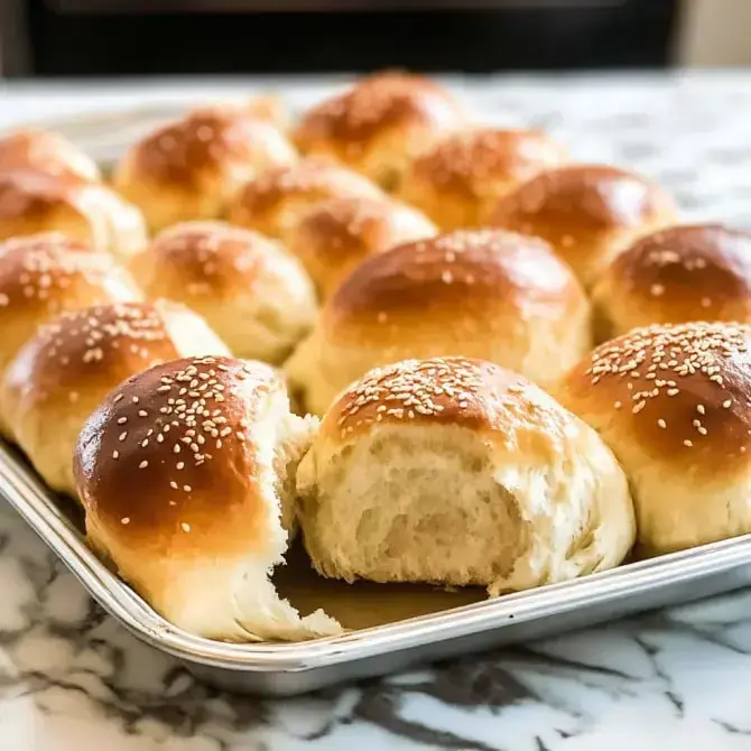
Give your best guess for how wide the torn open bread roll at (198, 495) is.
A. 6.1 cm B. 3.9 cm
A.
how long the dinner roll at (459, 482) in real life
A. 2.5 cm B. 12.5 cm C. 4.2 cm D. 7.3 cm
D.
